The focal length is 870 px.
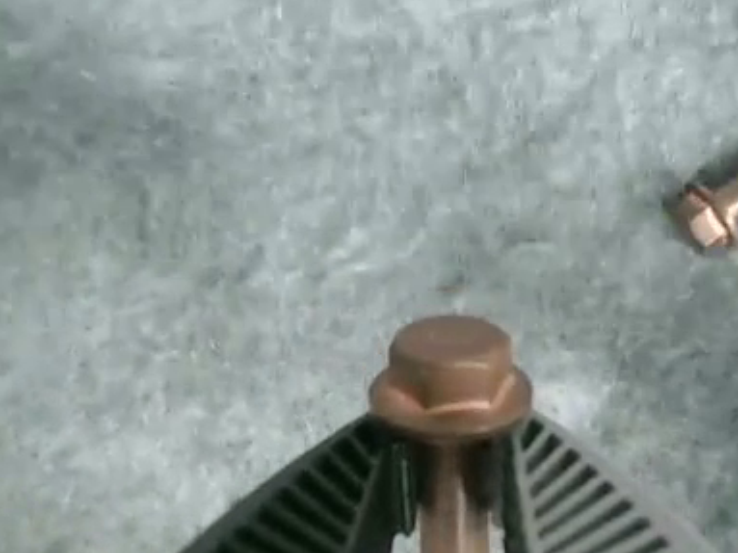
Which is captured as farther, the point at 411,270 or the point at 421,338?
the point at 411,270

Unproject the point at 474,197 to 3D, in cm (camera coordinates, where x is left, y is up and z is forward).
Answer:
(-2.8, 2.1, 23.1)

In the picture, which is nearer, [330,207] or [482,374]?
[482,374]

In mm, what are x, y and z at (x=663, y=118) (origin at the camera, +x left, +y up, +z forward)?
(-77, 41, 221)

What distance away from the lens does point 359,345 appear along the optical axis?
23.9cm

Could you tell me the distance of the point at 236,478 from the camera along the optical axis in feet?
0.815

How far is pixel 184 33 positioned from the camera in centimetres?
24.2

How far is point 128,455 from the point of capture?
0.254 metres

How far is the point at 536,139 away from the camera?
227 mm

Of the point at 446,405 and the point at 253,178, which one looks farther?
the point at 253,178

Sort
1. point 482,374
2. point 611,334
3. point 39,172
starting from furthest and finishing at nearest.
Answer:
point 39,172
point 611,334
point 482,374

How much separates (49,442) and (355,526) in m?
0.178

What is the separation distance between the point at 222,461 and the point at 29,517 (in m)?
0.060

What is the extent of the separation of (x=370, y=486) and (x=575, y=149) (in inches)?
5.48

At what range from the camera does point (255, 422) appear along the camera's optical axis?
24.6 centimetres

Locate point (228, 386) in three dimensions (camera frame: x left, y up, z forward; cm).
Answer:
(3.9, -3.1, 24.7)

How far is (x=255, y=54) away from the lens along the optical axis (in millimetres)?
239

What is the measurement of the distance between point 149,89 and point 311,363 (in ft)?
0.283

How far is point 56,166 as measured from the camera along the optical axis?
9.91 inches

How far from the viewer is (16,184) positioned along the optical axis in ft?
0.834

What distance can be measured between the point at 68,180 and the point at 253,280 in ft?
0.192

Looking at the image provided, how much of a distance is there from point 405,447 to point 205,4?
0.530 ft

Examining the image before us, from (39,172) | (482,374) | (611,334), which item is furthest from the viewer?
(39,172)
